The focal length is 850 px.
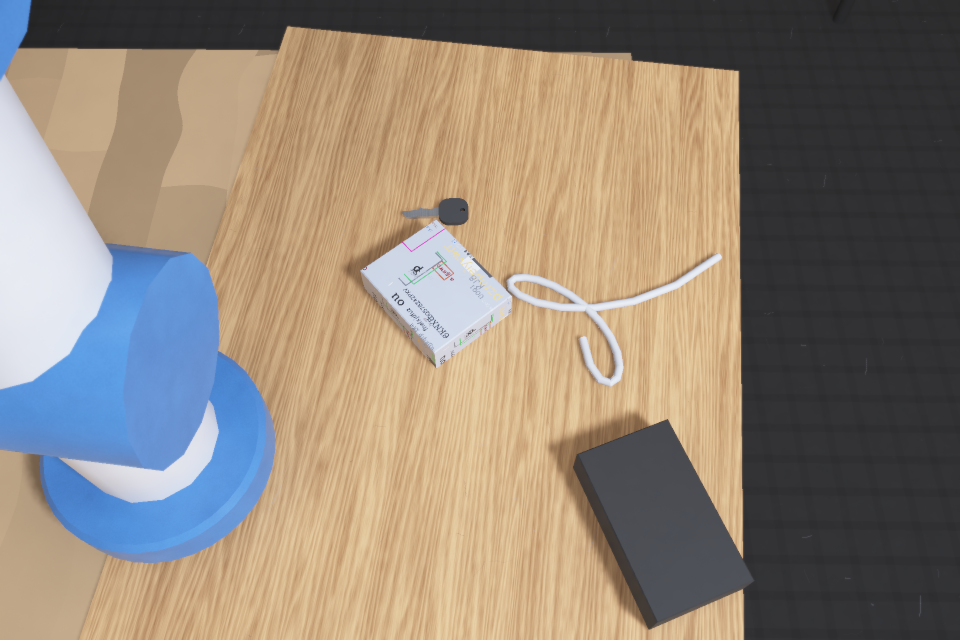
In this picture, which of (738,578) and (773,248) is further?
(773,248)

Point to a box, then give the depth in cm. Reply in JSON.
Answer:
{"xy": [660, 524], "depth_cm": 51.9}

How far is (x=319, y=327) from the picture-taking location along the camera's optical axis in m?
0.614

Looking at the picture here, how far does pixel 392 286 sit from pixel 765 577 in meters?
0.957

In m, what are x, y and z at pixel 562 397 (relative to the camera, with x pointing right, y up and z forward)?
(0.057, -0.054, 0.588)

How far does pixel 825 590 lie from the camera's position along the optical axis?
4.240 ft

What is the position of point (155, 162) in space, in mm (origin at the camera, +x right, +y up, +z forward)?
(-263, 127, 687)

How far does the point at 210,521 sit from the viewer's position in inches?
20.24

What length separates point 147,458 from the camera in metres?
0.399

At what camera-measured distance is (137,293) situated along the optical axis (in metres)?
0.377

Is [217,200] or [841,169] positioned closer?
[217,200]

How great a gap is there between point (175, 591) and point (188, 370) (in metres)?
0.174

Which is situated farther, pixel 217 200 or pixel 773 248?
pixel 773 248

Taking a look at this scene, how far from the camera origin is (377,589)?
20.76 inches

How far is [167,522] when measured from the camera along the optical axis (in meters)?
0.512

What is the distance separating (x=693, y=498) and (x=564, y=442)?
93mm

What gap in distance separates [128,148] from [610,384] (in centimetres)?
43.4

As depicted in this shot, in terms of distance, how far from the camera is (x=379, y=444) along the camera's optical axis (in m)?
0.572
